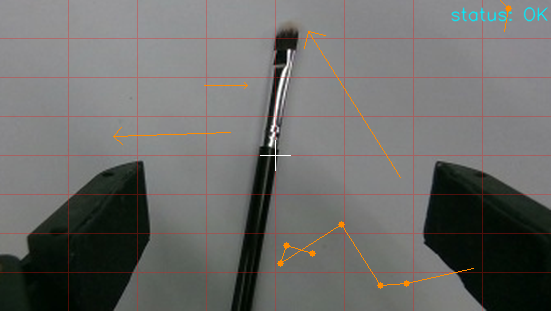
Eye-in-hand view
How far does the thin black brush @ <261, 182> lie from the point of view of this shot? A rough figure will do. approximately 14 centimeters
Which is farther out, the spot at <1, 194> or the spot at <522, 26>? the spot at <522, 26>
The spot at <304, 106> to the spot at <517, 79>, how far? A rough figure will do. approximately 10 centimeters
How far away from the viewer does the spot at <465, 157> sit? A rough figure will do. approximately 16 centimeters
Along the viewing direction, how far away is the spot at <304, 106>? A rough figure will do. approximately 15 centimeters
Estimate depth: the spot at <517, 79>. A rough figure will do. approximately 16 centimeters
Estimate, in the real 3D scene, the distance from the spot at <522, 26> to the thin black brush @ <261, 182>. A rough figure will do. approximately 14 centimeters
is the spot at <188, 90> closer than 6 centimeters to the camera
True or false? false
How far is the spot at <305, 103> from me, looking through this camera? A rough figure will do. approximately 15 centimeters
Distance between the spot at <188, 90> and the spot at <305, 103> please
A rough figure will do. approximately 5 centimeters
